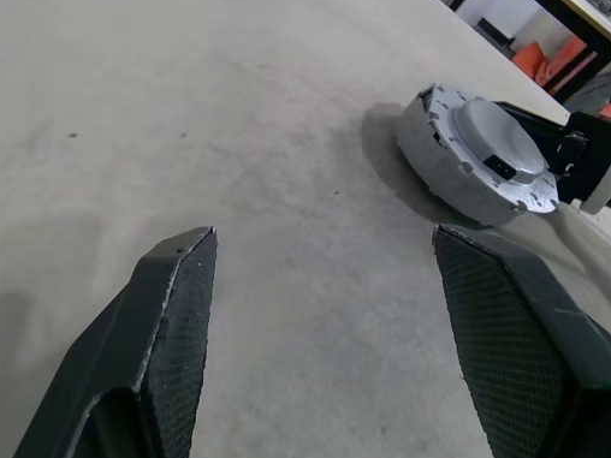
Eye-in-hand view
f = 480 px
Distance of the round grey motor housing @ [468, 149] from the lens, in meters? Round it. Around 0.24m.
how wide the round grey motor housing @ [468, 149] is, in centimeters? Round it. Around 8cm.
